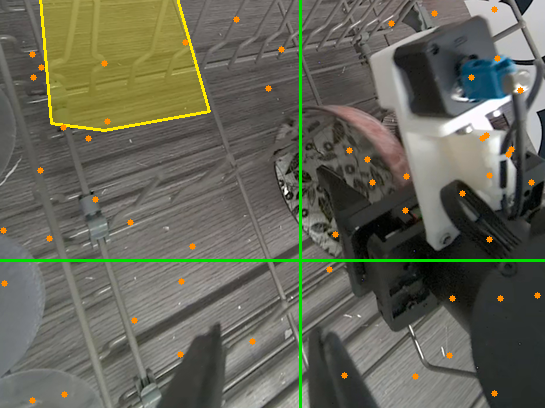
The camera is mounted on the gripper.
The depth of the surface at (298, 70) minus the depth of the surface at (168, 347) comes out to 11.2cm.
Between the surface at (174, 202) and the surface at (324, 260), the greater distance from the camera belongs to the surface at (324, 260).
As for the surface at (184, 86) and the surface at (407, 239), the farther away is the surface at (184, 86).
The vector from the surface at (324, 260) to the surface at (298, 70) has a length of 18.4cm.
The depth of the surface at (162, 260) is 30.3cm.
